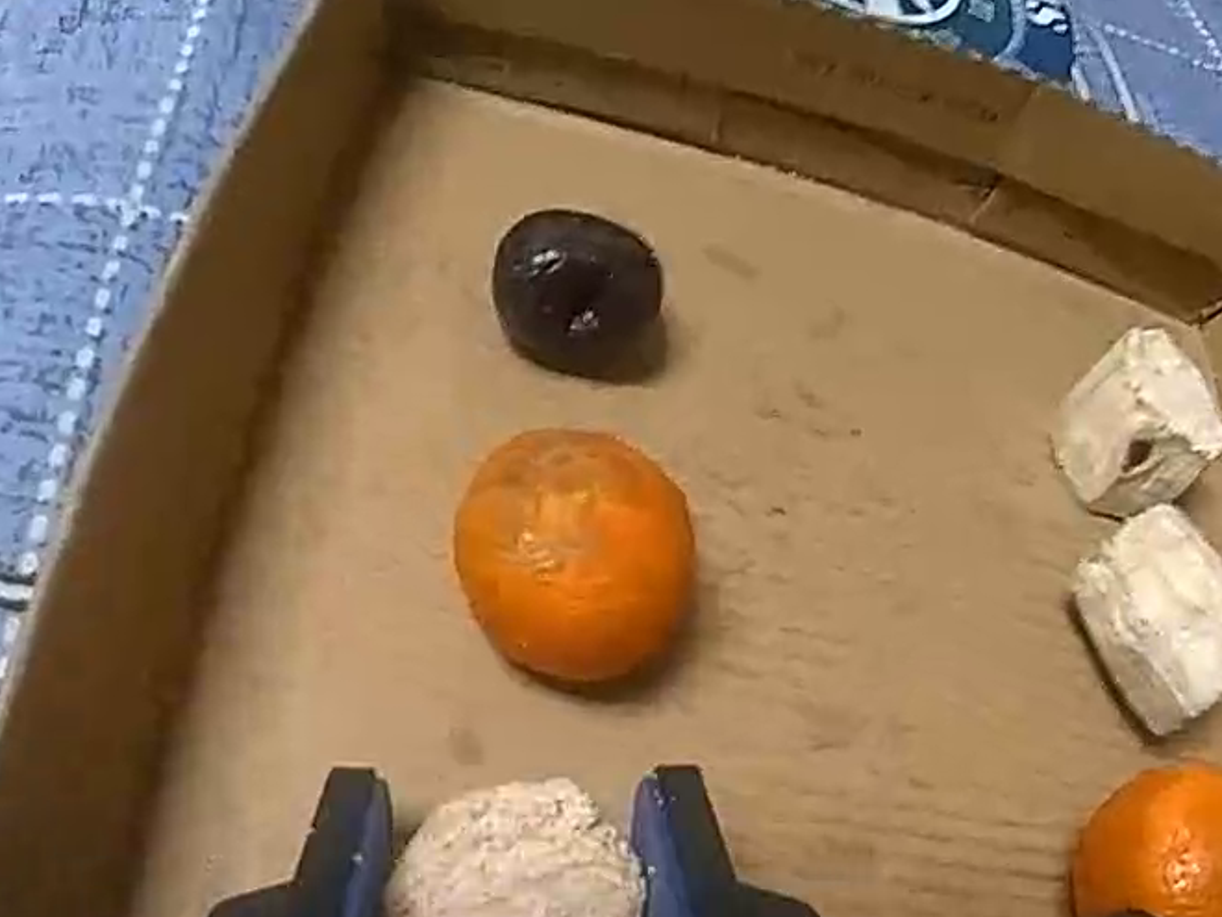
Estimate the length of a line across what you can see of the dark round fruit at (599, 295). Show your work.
Real span ≈ 2.6 cm
Opposite edges: (491, 295), (663, 295)
Apparent span = 663 - 491 = 172 px
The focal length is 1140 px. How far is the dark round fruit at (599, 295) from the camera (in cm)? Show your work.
Distance = focal length * real span / apparent span = 1140 * 2.6 / 172 = 17.2 cm
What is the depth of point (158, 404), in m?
0.125
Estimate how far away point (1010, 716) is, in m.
0.157
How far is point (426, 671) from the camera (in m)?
0.144
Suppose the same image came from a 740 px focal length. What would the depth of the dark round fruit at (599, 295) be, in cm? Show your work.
Distance = focal length * real span / apparent span = 740 * 2.6 / 172 = 11.2 cm
